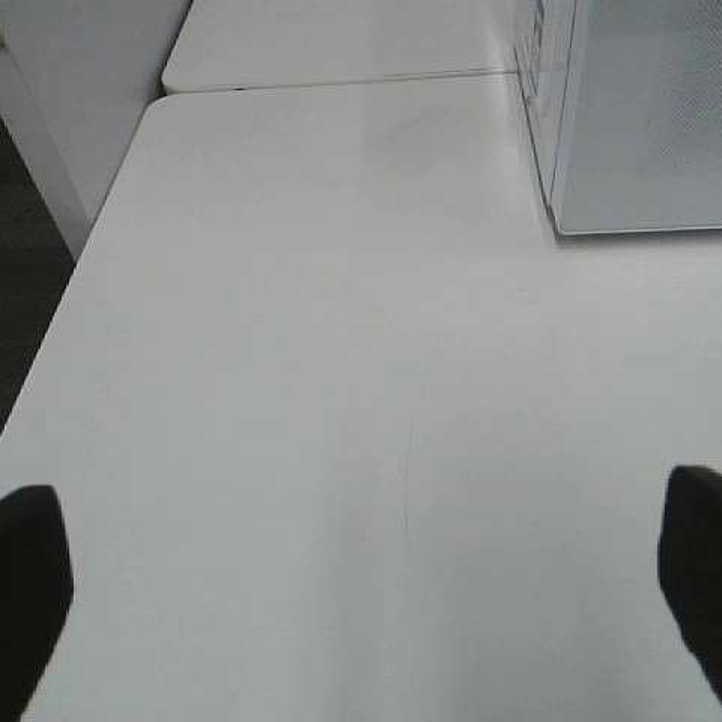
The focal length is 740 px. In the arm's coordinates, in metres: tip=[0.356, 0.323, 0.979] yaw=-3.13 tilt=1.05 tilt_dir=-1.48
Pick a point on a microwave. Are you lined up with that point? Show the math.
Microwave: at (682, 113)
Spot straight below the gripper: below the picture
Gap right in the picture ≈ 0.178 m
Gap up in the picture ≈ 0.332 m
Picture right, in the arm's axes = (cos(yaw), sin(yaw)) = (cos(-3.13), sin(-3.13)) = (-1.000, -0.012)
Picture up, in the arm's axes = (-sin(yaw), cos(yaw)) = (0.012, -1.000)
Move = gap right × picture right + gap up × picture up = 0.178 × (-1.000, -0.012) + 0.332 × (0.012, -1.000) = (-0.174, -0.334) m
Target = tip + move = (0.356, 0.323) + (-0.174, -0.334) = (0.182, -0.011) m
Distance to move = √((-0.174)² + (-0.334)²) = 0.377 m
Lined up (within 0.02 m)? 0.377 ≥ 0.02, so no
